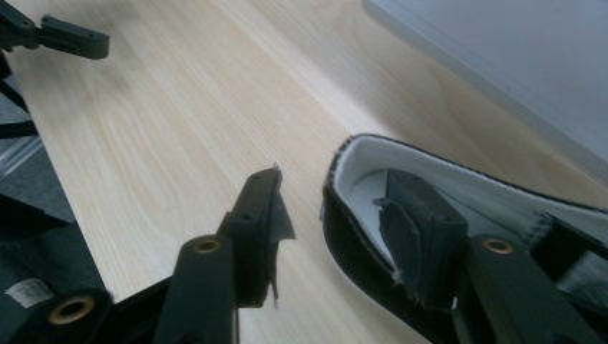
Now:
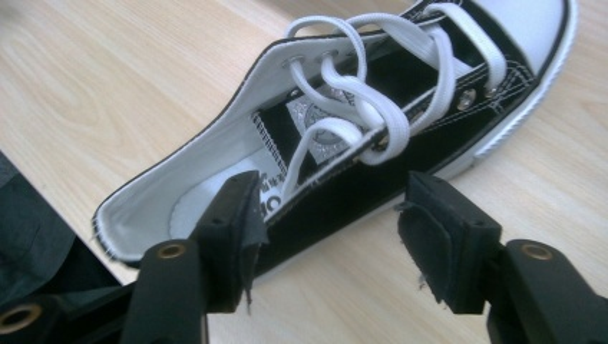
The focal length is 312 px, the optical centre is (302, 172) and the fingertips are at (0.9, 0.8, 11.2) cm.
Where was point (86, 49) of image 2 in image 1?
[184, 142]
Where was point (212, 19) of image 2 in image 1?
[327, 140]
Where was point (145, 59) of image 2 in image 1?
[244, 171]
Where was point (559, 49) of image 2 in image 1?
out of view
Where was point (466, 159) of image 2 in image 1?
out of view
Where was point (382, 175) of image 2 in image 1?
out of view
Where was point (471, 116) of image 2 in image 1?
out of view
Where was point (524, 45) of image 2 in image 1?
out of view
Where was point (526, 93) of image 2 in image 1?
out of view
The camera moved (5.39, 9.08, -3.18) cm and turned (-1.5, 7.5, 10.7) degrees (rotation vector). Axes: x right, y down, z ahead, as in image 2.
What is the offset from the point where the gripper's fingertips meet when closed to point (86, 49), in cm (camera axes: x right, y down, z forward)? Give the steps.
Same point in image 1: (184, 142)
Lens distortion: small
Corrected for the turn = (184, 142) rotated by (1.5, -7.5, -10.7) degrees = (130, 160)
Parallax in y = 160 - 49 = 111 px
Pixels from centre = 160 - 172 = -12 px
Depth = (focal length * move down - pixels from centre * move ahead) / parallax = (312 * 9.08 - (-12) * (-3.18)) / 111 = (2832.96 - 38.16) / 111 = 2794.8 / 111 = 25.2 cm
Right of the camera ~ -17.6 cm
Down from the camera ~ -10.1 cm
Offset = (right, down, depth) - fingertips = (-17.6, -10.1, 25.2) - (0.9, 0.8, 11.2) = (-18.5, -10.9, 14.0) cm
Between the fingers? no
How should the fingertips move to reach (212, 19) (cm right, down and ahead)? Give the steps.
Same point in image 1: (327, 140)
Lens distortion: small
Corrected for the turn = (327, 140) rotated by (1.5, -7.5, -10.7) degrees = (279, 131)
Parallax in y = 131 - 19 = 112 px
Pixels from centre = 131 - 172 = -41 px
Depth = (focal length * move down - pixels from centre * move ahead) / parallax = (312 * 9.08 - (-41) * (-3.18)) / 112 = (2832.96 - 130.38) / 112 = 2702.58 / 112 = 24.1 cm
Right of the camera ~ -7.0 cm
Down from the camera ~ -12.0 cm
Offset = (right, down, depth) - fingertips = (-7.0, -12.0, 24.1) - (0.9, 0.8, 11.2) = (-7.9, -12.8, 12.9) cm
Between the fingers? no
